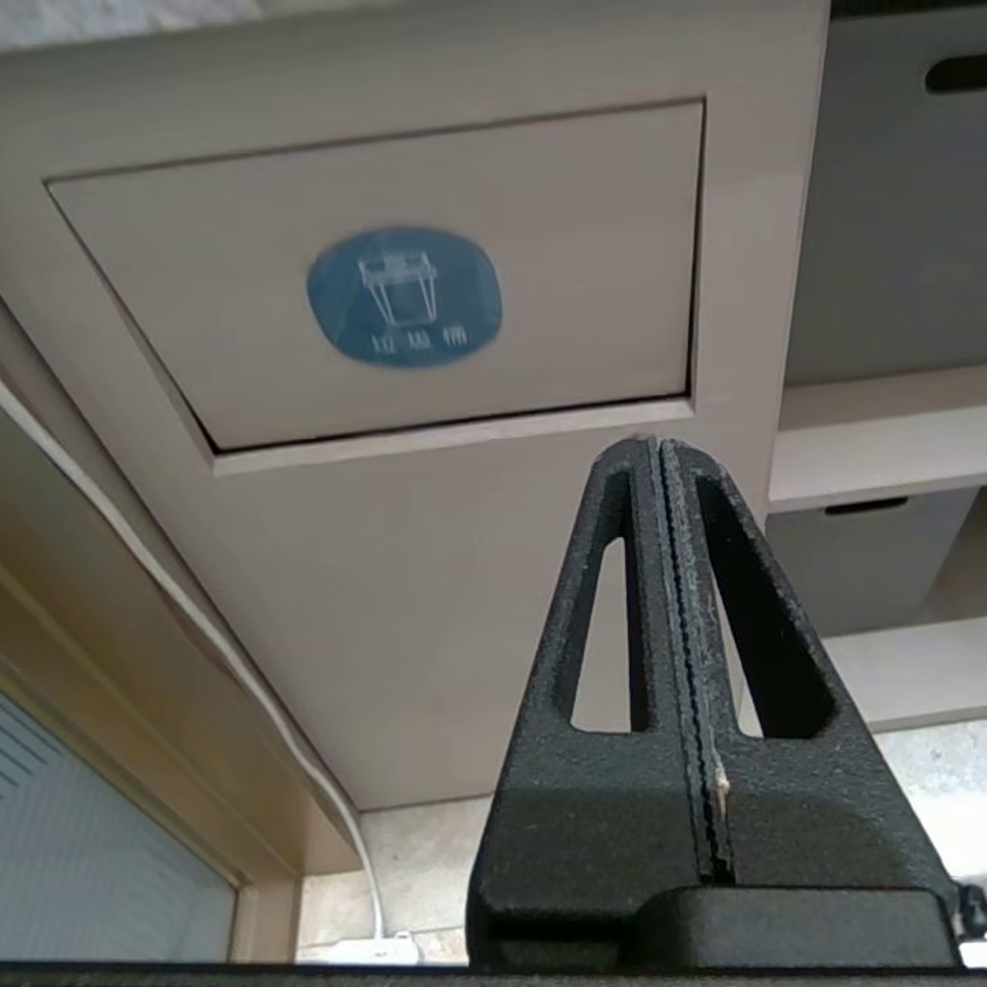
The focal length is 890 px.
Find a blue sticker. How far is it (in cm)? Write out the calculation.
Location: (405, 283)
Opposite edges: (309, 298), (501, 298)
Size in pixels = 501 - 309 = 192 px
Real size ≈ 9.8 cm
Depth = focal length × real size / size in pixels = 890 × 9.8 / 192 = 45.4 cm
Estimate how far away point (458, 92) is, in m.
0.378
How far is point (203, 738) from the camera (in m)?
0.678
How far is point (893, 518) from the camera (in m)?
0.846
